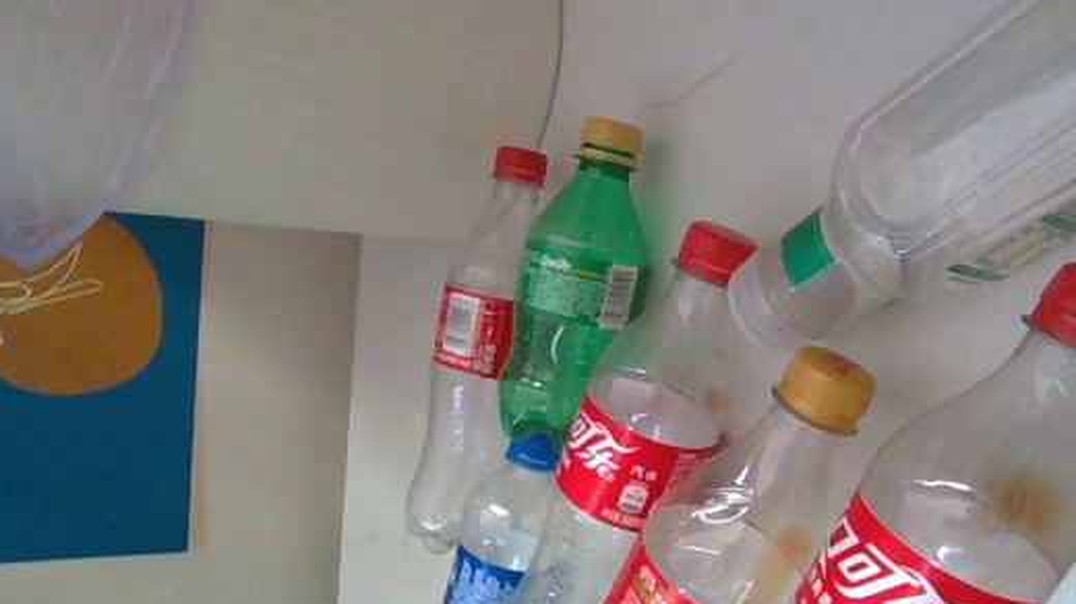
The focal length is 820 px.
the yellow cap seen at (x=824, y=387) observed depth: 268 mm
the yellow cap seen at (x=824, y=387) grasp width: 30 mm
